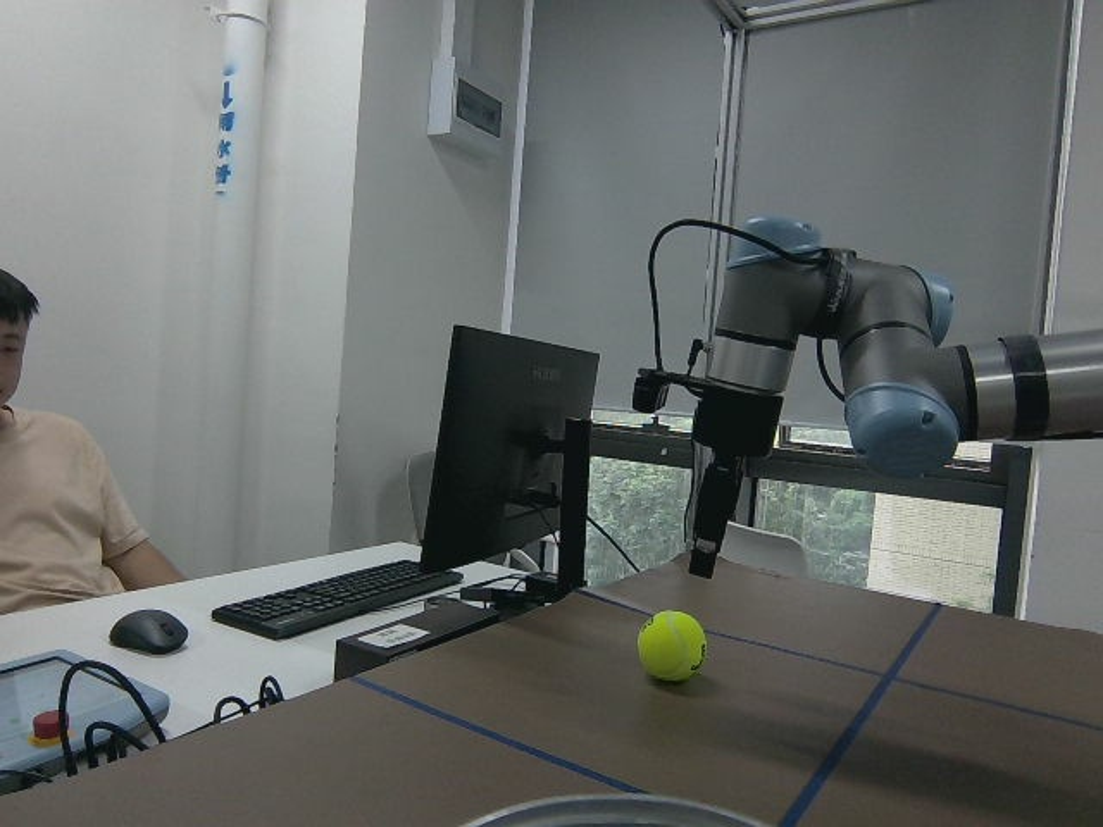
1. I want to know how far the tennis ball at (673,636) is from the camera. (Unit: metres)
Estimated at 0.786 m.
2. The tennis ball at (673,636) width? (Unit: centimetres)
I'd estimate 6.6 cm.
